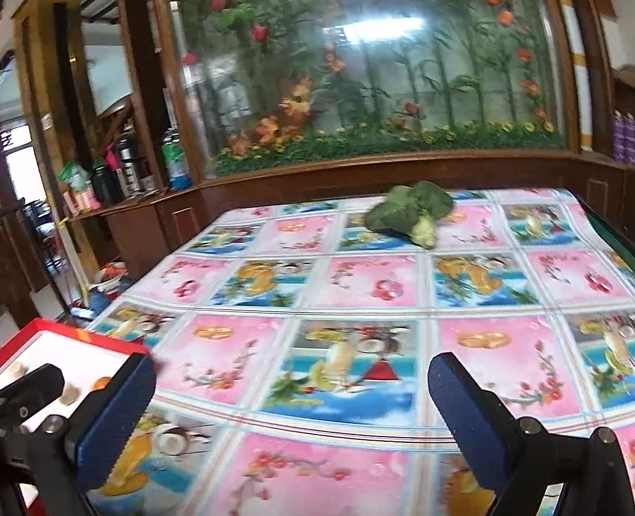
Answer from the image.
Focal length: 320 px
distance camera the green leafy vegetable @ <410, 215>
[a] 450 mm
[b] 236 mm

a

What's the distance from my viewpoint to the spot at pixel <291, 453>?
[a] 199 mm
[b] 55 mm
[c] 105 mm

a

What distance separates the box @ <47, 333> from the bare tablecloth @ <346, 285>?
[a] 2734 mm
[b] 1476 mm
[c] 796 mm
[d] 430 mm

d

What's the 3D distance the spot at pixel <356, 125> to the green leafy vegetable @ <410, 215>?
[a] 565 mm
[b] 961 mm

b

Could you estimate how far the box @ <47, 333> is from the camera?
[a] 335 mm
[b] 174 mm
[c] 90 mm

a

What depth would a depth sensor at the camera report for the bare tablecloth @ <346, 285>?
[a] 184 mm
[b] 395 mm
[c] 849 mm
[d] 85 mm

b

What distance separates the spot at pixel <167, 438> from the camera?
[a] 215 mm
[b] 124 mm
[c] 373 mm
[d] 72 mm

a

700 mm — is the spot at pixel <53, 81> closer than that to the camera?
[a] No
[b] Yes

a

